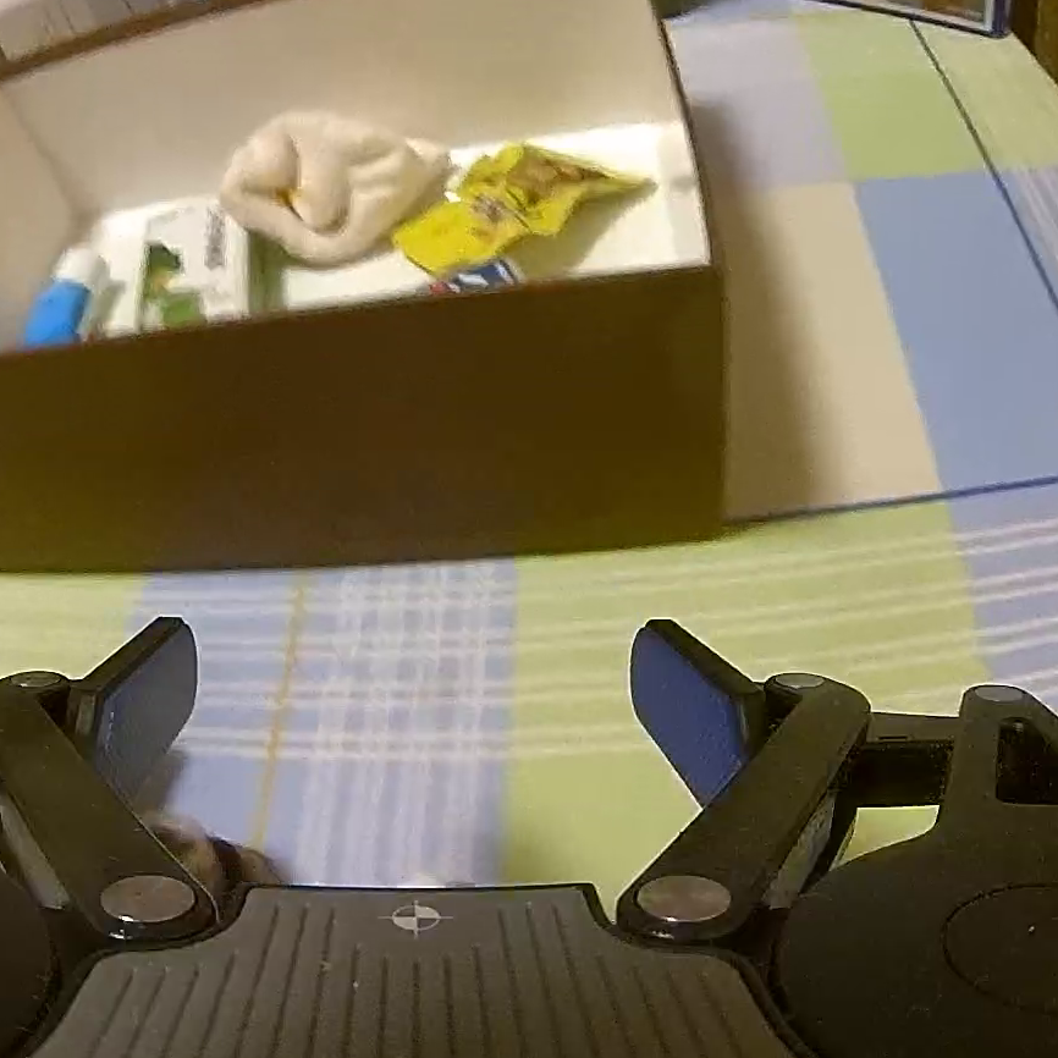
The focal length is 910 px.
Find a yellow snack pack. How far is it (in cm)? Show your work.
Location: (522, 191)
Edges: (401, 251), (588, 162)
Apparent size = sqrt((588 - 401)^2 + (251 - 162)^2) = 207 px
Real size ≈ 9.7 cm
Distance from the camera = focal length * real size / apparent size = 910 * 9.7 / 207 = 42.6 cm
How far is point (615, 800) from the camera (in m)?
0.241
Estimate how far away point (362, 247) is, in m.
0.420
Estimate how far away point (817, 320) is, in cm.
33.6
